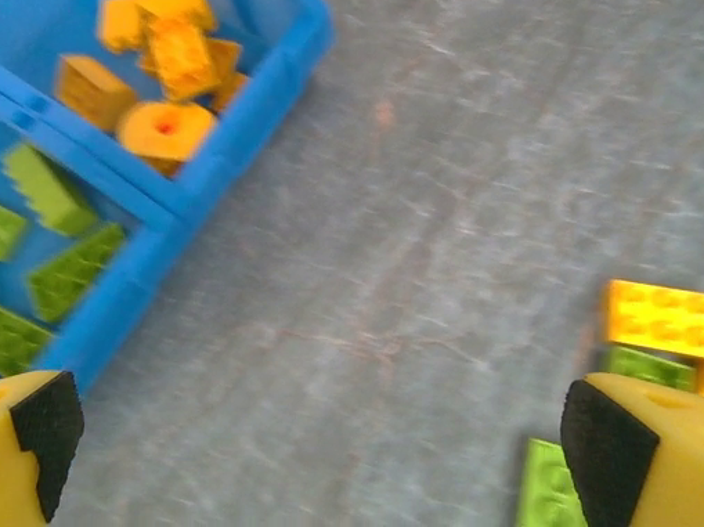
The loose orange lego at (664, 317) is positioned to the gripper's right.
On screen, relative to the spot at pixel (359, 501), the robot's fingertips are higher.
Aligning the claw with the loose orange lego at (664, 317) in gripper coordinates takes 17.2 cm right and 10.1 cm down.
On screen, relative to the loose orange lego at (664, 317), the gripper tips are lower.
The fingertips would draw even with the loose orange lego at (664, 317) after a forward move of 15.1 cm.
